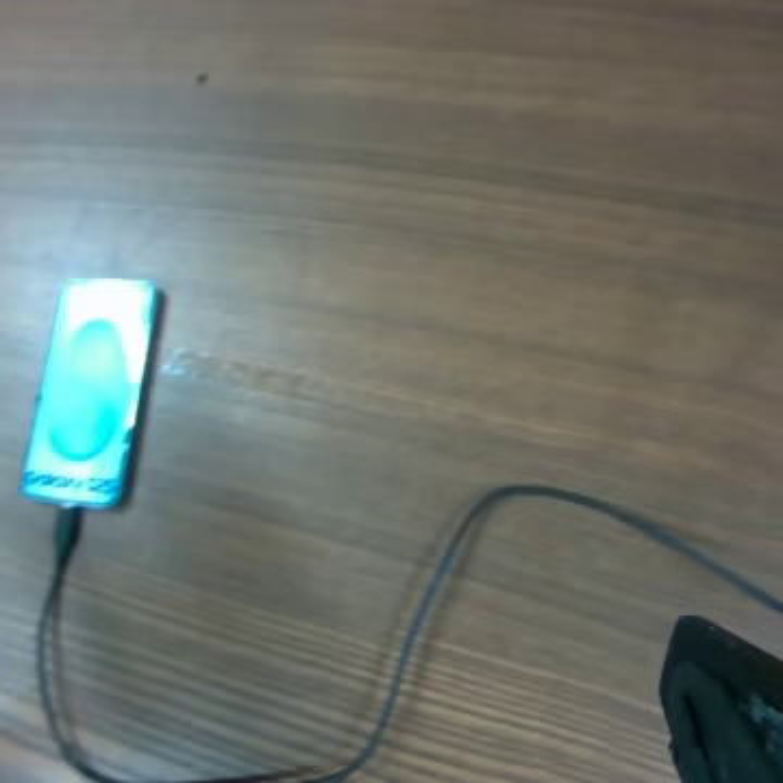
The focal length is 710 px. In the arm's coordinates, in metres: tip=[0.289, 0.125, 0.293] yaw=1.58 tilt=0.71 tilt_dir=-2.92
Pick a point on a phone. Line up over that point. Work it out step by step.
Phone: at (92, 394)
Where the gripper would land: (425, 596)
Error right in the picture ≈ -0.206 m
Error up in the picture ≈ 0.122 m
Picture right, in the arm's axes = (cos(yaw), sin(yaw)) = (cos(1.58), sin(1.58)) = (-0.009, 1.000)
Picture up, in the arm's axes = (-sin(yaw), cos(yaw)) = (-1.000, -0.009)
Move = error right × picture right + error up × picture up = -0.206 × (-0.009, 1.000) + 0.122 × (-1.000, -0.009) = (-0.120, -0.207) m
Goal = tip + move = (0.289, 0.125) + (-0.120, -0.207) = (0.169, -0.082) m
Distance to move = √((-0.120)² + (-0.207)²) = 0.239 m
Lined up before the move (within 0.02 m)? 0.239 ≥ 0.02, so no
